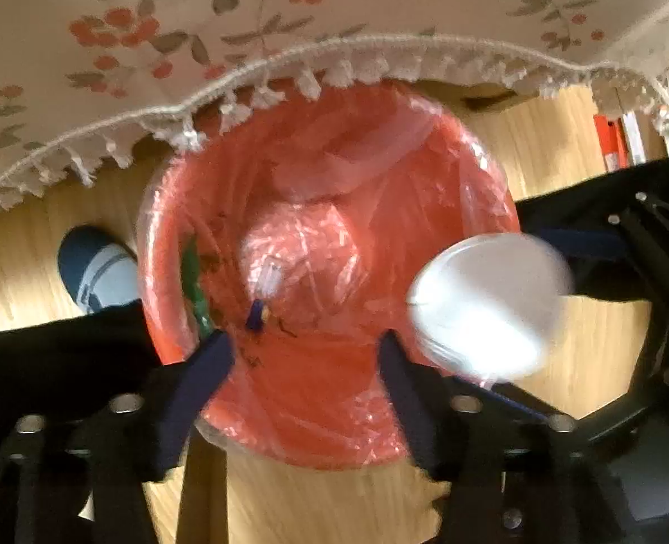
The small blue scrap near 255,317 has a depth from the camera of 17.7 in.
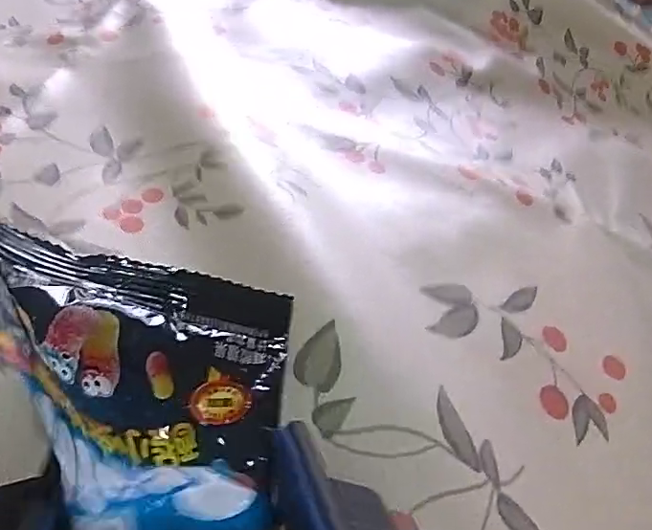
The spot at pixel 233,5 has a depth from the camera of 12.3 in.
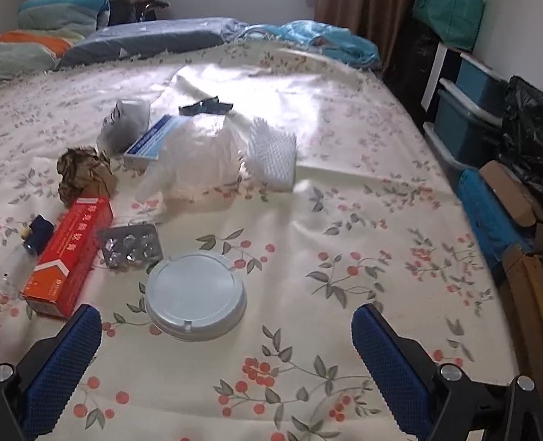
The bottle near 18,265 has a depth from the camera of 9.9 in.
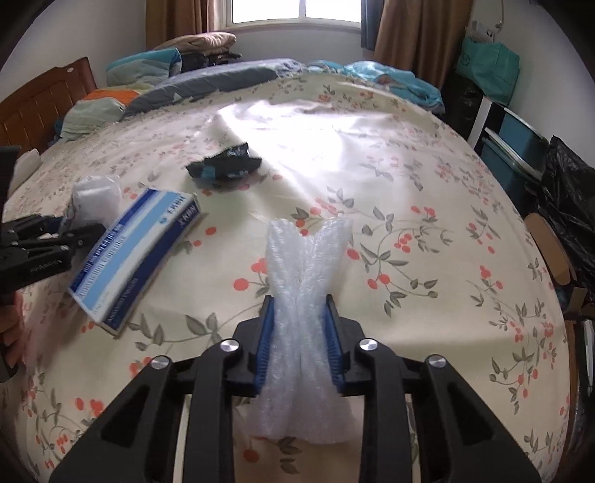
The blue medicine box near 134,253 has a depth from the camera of 5.5 in.
